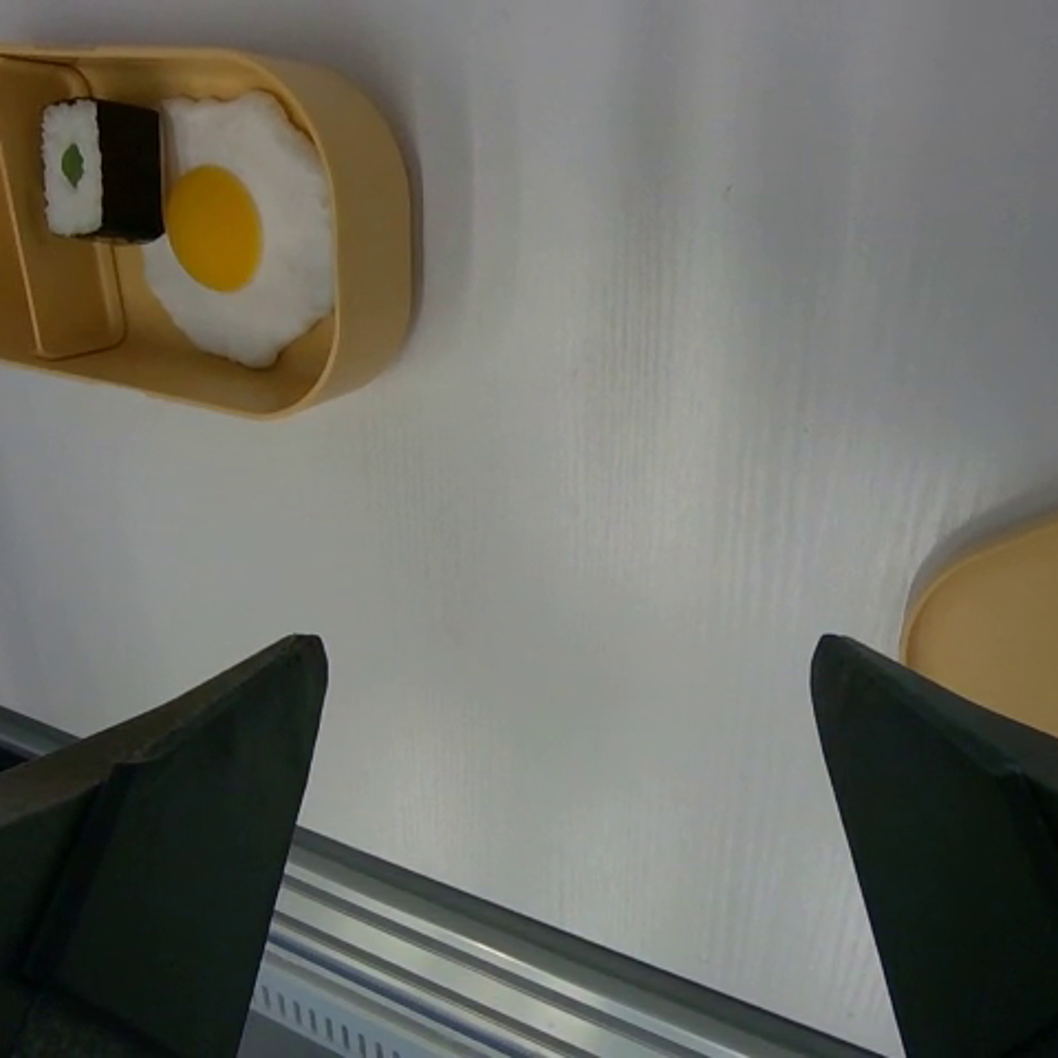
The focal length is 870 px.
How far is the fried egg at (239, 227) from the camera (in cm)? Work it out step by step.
Real span ≈ 8.5 cm
Edge pixels: (239, 98), (239, 362)
Span in the image = 362 - 98 = 264 px
Distance = focal length * real span / span in the image = 870 * 8.5 / 264 = 28.0 cm
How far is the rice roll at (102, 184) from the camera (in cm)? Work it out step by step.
Real span ≈ 4.0 cm
Edge pixels: (102, 100), (102, 236)
Span in the image = 236 - 100 = 136 px
Distance = focal length * real span / span in the image = 870 * 4.0 / 136 = 25.6 cm
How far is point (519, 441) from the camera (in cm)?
27.8
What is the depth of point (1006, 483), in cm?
22.0
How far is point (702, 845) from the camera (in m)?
0.307
